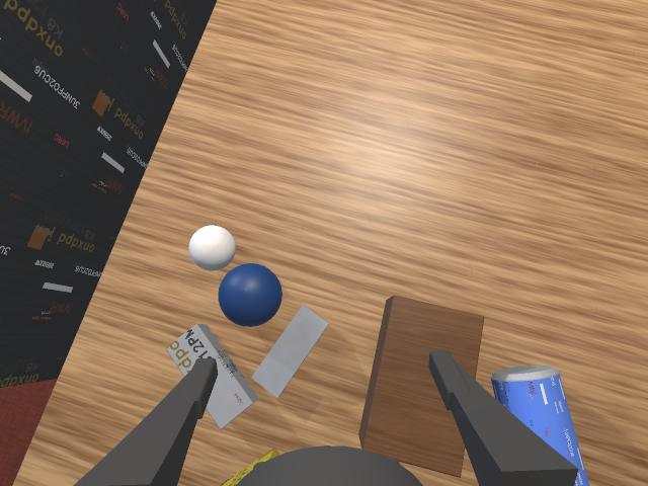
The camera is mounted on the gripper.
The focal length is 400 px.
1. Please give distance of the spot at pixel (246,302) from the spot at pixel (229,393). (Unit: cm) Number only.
8.2
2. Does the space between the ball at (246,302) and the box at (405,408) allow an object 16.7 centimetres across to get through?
no
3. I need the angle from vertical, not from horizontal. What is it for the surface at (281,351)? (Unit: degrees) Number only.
90
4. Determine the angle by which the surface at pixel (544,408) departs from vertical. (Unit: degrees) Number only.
86
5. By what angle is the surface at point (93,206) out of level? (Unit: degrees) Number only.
90
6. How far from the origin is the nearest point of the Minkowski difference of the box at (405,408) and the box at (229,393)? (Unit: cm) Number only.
9.5
